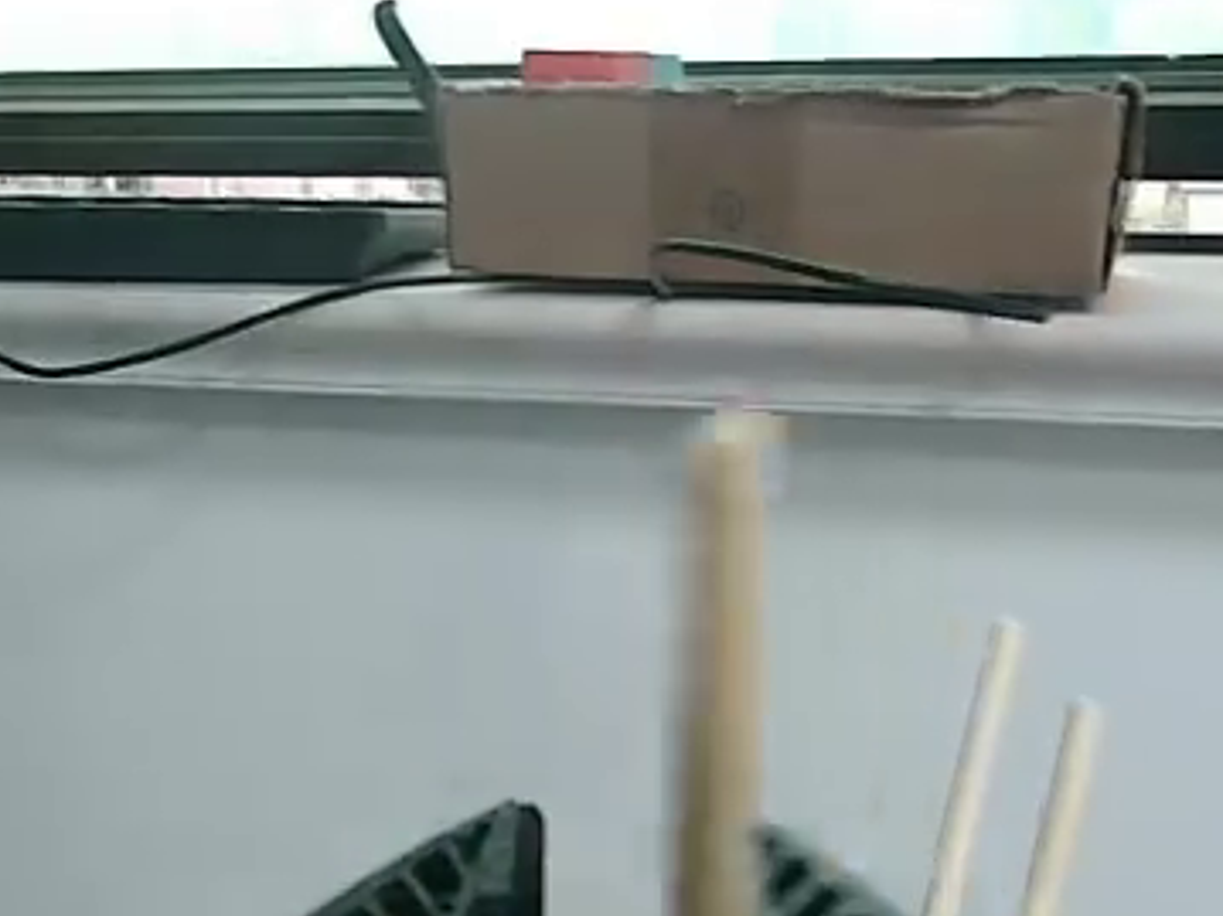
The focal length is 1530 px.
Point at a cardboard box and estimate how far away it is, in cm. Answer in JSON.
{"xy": [778, 188], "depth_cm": 40.0}
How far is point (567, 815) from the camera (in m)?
0.503
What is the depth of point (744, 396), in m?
0.418
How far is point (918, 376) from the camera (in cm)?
40.3
